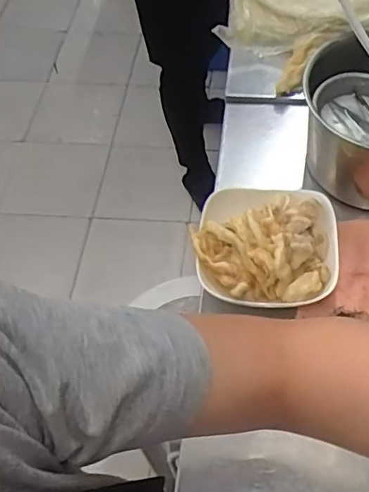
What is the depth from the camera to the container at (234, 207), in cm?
58.4
